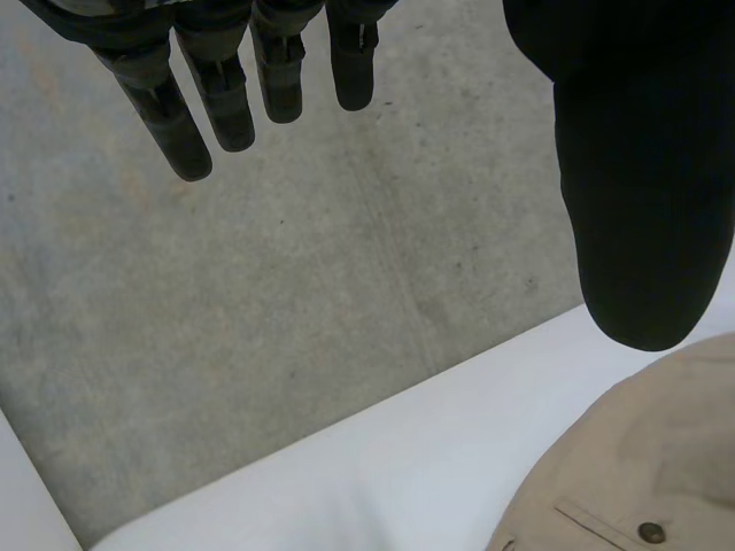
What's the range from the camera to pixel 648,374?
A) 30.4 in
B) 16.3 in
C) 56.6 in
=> B)
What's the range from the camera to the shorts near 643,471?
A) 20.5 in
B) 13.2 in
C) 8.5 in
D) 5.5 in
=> B)
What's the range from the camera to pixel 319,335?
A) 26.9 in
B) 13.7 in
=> A)
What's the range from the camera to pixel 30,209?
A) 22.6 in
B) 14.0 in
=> A)
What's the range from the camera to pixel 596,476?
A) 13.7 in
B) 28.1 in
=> A)
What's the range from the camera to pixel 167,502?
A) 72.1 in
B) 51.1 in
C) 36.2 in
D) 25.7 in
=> D)
